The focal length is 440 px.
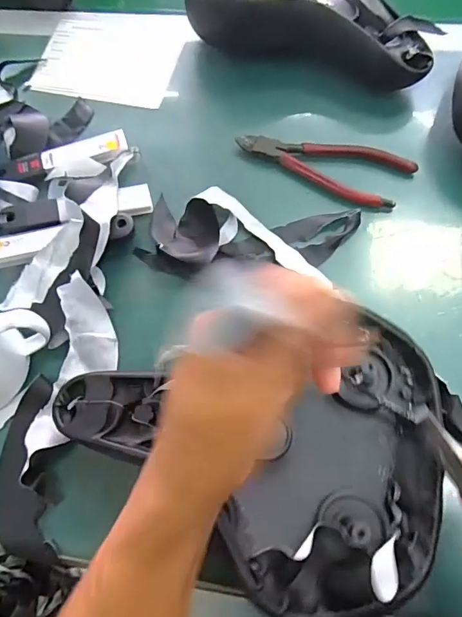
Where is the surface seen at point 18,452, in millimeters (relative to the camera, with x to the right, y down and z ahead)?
(-152, 103, 313)

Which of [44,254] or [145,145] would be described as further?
[145,145]

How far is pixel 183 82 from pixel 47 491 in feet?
1.318

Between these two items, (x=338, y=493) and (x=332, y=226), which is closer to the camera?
(x=338, y=493)

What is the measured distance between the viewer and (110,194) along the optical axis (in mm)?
388

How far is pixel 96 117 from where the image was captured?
44.7cm

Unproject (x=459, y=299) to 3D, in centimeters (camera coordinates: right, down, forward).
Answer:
(18.2, -0.7, 34.8)

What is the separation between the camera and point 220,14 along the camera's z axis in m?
0.416

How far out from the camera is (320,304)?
165 mm

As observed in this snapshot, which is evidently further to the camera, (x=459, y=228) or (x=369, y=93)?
(x=369, y=93)

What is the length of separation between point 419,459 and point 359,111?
0.327 metres

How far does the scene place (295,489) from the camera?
0.873 ft

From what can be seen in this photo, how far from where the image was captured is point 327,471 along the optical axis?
274 mm

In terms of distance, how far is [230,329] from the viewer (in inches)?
6.34

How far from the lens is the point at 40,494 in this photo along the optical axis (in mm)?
312

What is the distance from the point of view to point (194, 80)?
17.92 inches

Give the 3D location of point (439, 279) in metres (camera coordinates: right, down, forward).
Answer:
(0.170, -0.024, 0.357)

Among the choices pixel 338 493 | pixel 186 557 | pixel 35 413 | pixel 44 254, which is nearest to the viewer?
pixel 186 557

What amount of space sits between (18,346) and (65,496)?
0.387ft

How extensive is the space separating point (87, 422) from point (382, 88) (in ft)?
1.312

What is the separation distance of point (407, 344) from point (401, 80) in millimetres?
274

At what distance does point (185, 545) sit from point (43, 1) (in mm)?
603

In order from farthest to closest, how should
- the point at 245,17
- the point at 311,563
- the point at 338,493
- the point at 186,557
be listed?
the point at 245,17 > the point at 338,493 > the point at 311,563 > the point at 186,557
